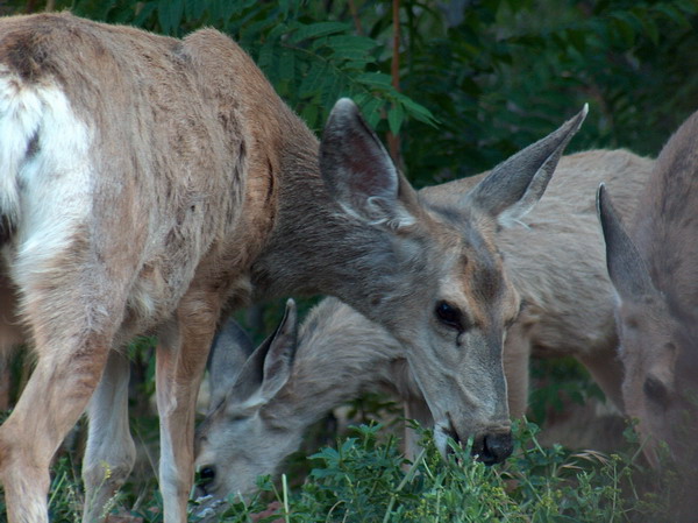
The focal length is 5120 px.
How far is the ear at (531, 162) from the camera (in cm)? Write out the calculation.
Opposite edges: (468, 202), (588, 111)
Actual size ~ 19.0 cm
Size in pixels = sqrt((588 - 468)**2 + (202 - 111)**2) = 151 px
Distance from the camera = focal length * actual size / size in pixels = 5120 * 19.0 / 151 = 644.2 cm
